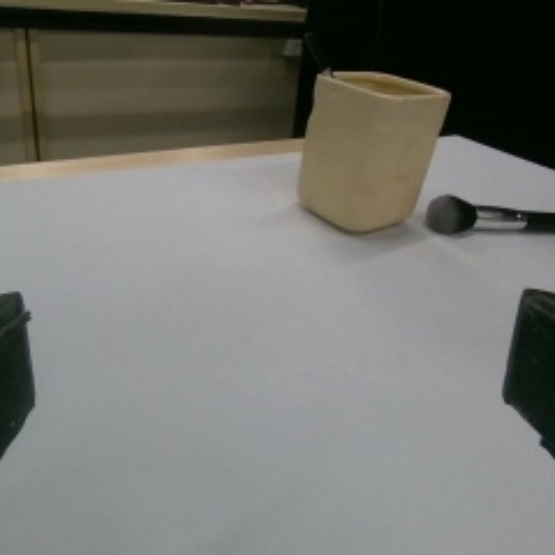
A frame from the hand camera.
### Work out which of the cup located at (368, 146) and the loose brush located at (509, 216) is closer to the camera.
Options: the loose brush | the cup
the cup

